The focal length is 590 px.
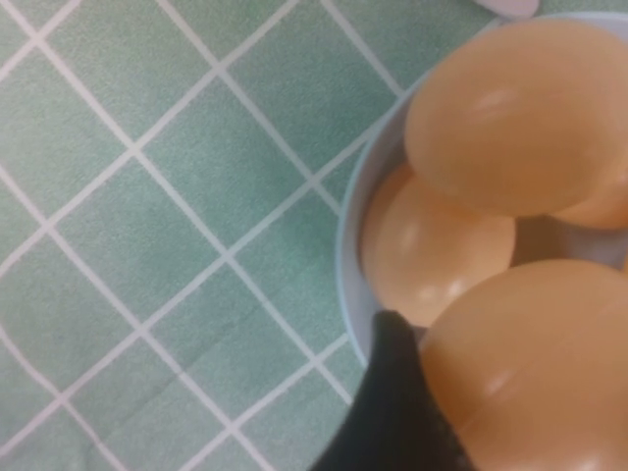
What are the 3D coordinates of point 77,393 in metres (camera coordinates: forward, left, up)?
(0.214, 0.082, -0.054)

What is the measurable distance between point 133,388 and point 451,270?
123 mm

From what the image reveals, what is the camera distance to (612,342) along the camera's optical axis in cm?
9.6

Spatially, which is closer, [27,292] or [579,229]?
[579,229]

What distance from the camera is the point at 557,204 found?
0.133m

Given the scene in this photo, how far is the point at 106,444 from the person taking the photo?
216 mm

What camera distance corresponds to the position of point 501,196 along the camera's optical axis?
0.133m

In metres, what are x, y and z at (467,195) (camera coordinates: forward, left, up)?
(0.136, -0.037, 0.011)

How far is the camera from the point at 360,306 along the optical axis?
0.550 feet

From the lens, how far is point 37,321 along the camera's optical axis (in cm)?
21.1

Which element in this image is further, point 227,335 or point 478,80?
point 227,335

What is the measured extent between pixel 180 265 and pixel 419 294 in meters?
0.087

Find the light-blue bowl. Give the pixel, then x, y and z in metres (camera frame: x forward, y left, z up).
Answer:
(351, 245), at (0.165, -0.013, -0.001)

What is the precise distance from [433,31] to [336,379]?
0.120 m

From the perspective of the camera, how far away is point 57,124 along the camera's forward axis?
0.202m

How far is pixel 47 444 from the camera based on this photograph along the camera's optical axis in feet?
0.712

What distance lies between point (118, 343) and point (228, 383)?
4.1 cm

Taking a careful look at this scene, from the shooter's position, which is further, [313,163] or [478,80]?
[313,163]

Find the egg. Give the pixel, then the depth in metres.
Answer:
(535, 368), 0.096 metres
